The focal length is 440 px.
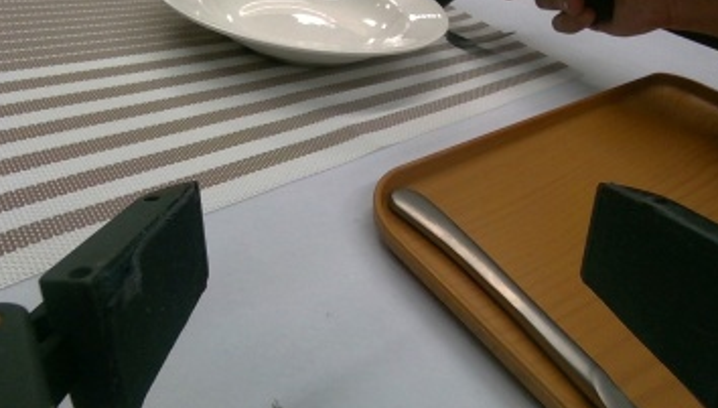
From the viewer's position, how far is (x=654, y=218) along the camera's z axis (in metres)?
0.084

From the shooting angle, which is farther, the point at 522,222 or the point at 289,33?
the point at 289,33

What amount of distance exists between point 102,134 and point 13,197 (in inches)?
2.03

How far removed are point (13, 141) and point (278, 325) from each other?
15.4 cm

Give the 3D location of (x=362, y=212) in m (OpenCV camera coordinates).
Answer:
(0.001, 0.004, 0.208)

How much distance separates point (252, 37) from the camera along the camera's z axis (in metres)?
0.247

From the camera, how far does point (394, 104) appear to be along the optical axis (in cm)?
28.9

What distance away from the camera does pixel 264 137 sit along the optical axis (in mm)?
236

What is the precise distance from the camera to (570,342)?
0.534 ft

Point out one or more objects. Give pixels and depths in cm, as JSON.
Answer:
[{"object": "wooden tray", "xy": [688, 145], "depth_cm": 31.8}, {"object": "table knife", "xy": [518, 297], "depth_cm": 17.3}]

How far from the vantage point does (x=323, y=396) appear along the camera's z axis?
14.1cm

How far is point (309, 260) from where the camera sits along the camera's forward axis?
18.0 centimetres

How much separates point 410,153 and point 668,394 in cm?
15.7

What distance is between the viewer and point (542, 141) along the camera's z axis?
282 millimetres

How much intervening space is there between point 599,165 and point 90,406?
28.7 cm

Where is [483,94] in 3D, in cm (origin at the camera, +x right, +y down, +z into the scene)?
(9.3, -8.2, 32.8)

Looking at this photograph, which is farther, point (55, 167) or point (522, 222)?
point (522, 222)

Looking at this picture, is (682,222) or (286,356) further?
(286,356)
